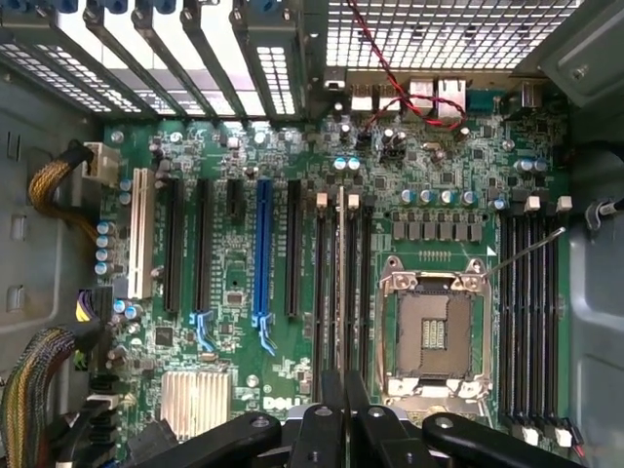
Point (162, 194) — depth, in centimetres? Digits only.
26.5
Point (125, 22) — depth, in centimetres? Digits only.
16.2
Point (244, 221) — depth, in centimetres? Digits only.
26.5
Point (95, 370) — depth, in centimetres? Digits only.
25.8
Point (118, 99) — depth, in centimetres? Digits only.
23.8
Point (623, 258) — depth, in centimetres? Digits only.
22.0
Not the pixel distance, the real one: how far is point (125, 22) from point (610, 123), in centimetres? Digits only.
26.1
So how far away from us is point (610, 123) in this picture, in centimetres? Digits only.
22.0
